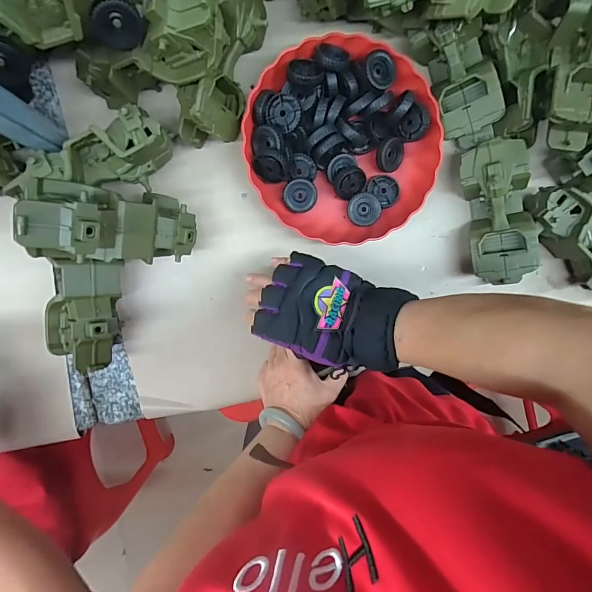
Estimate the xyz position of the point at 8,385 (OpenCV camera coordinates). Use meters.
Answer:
(-0.387, 0.120, 0.505)

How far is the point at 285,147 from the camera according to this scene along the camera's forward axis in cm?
45.5

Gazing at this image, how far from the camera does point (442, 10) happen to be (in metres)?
0.386

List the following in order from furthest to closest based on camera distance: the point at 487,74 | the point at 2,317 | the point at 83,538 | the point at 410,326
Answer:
the point at 83,538
the point at 2,317
the point at 487,74
the point at 410,326

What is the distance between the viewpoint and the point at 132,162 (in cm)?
42.1

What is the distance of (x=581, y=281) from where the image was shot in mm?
533

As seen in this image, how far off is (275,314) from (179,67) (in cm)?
28.0

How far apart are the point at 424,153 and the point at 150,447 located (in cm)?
107.3

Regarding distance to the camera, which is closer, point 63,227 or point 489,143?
point 63,227

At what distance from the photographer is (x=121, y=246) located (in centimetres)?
39.7

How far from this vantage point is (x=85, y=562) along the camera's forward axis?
979mm

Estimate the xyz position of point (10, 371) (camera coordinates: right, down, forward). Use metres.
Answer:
(-0.386, 0.103, 0.507)

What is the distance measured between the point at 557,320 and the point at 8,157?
0.539 m

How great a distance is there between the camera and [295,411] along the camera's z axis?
42.3cm

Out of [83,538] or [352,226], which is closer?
[352,226]

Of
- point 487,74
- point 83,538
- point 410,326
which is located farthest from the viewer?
point 83,538

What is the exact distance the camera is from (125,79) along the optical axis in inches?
16.48

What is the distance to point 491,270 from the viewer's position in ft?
1.618

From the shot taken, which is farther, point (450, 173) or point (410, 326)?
point (450, 173)

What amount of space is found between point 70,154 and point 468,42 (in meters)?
0.498

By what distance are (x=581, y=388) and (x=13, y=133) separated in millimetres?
512

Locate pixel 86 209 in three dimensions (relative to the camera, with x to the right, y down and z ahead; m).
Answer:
(-0.198, -0.082, 0.355)
